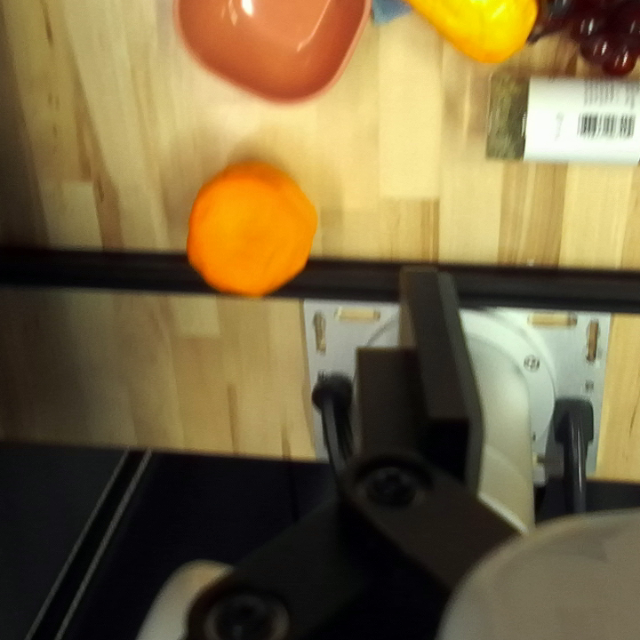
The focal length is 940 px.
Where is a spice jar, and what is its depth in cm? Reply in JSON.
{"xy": [564, 121], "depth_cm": 46.6}
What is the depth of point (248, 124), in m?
0.543
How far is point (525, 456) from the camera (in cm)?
47.8
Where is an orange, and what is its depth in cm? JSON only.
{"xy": [251, 218], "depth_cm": 51.0}
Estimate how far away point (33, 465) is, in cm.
89.3
